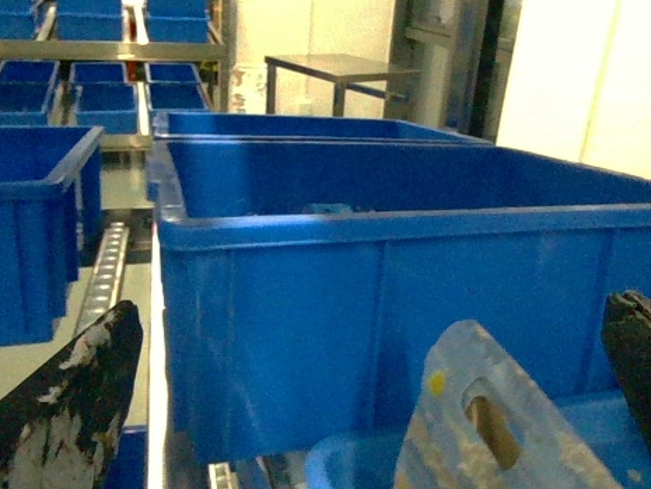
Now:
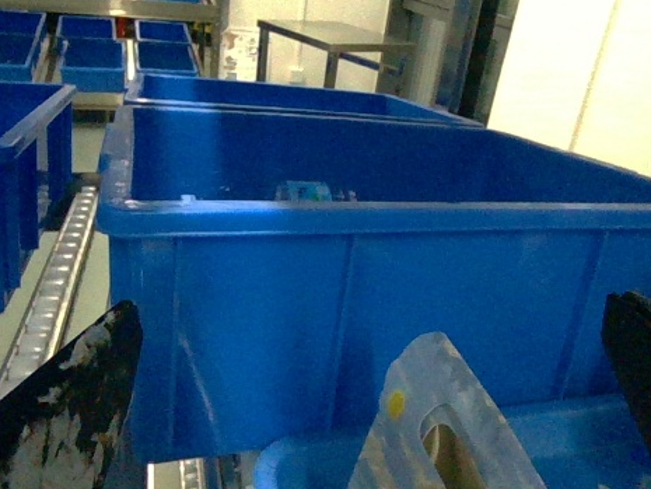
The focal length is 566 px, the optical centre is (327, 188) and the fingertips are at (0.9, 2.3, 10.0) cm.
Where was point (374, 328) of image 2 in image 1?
[407, 329]
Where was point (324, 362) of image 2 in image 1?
[363, 361]
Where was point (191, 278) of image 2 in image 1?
[243, 287]
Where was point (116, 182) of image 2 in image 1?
[169, 205]
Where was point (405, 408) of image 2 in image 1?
[445, 386]
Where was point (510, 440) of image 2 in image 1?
[542, 399]
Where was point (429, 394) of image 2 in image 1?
[466, 371]
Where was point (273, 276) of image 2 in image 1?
[316, 283]
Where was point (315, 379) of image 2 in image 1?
[356, 378]
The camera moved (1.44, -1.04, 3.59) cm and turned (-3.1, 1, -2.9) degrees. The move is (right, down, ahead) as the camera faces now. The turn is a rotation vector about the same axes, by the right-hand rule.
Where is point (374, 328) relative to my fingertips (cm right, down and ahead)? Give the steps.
In image 1: (407, 329)
Lens distortion: small
With the camera's turn undone = (407, 329) rotated by (3.1, -1, 2.9) degrees = (390, 300)
Disparity in y = 300 - 328 = -28 px
Pixels from centre = 300 - 188 = 112 px
Depth = (focal length * move down - pixels from centre * move ahead) / disparity = (566 * (-1.04) - 112 * 3.59) / (-28) = (-588.64 - 402.08) / (-28) = -990.72 / (-28) = 35.4 cm
Right of the camera = (x - centre x) * depth / focal length = (374 - 327) * 35.4 / 566 = 2.9 cm
Down from the camera = (y - centre y) * depth / focal length = (328 - 188) * 35.4 / 566 = 8.8 cm
From the fingertips = (right, down, depth) - fingertips = (2.9, 8.8, 35.4) - (0.9, 2.3, 10.0) = (2.0, 6.5, 25.4) cm
Between the fingers? no
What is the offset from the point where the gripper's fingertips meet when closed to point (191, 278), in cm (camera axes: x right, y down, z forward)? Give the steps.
In image 1: (243, 287)
Lens distortion: small
With the camera's turn undone = (243, 287) rotated by (3.1, -1, 2.9) degrees = (229, 251)
Disparity in x = 229 - 191 = 38 px
Pixels from centre = 229 - 327 = -98 px
Depth = (focal length * move right - pixels from centre * move ahead) / disparity = (566 * 1.44 - (-98) * 3.59) / 38 = (815.04 - (-351.82)) / 38 = 1166.86 / 38 = 30.7 cm
Right of the camera = (x - centre x) * depth / focal length = (191 - 327) * 30.7 / 566 = -7.4 cm
Down from the camera = (y - centre y) * depth / focal length = (278 - 188) * 30.7 / 566 = 4.9 cm
From the fingertips = (right, down, depth) - fingertips = (-7.4, 4.9, 30.7) - (0.9, 2.3, 10.0) = (-8.3, 2.6, 20.7) cm
Between the fingers? no
